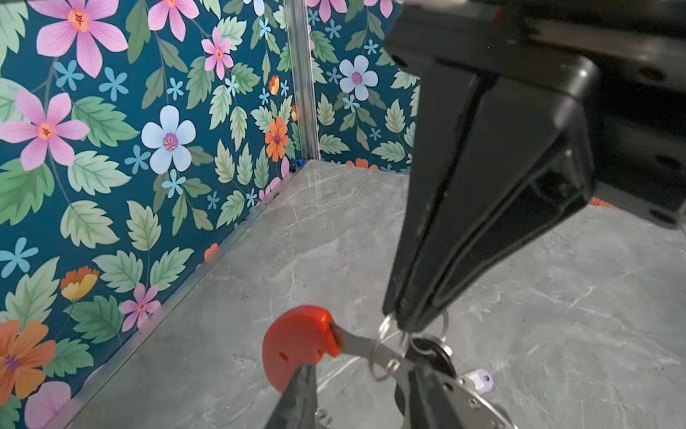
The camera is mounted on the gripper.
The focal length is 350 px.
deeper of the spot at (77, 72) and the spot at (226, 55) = spot at (226, 55)
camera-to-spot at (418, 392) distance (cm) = 8.3
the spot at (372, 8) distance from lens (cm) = 63.7
